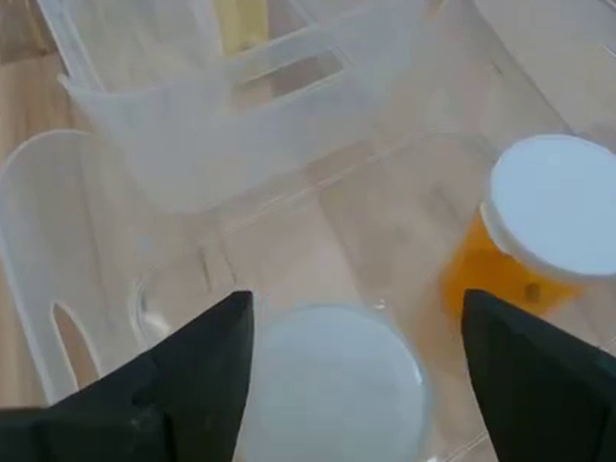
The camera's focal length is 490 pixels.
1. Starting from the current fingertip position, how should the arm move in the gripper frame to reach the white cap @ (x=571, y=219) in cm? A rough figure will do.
right: 7 centimeters, then up: 1 centimeter, then forward: 3 centimeters
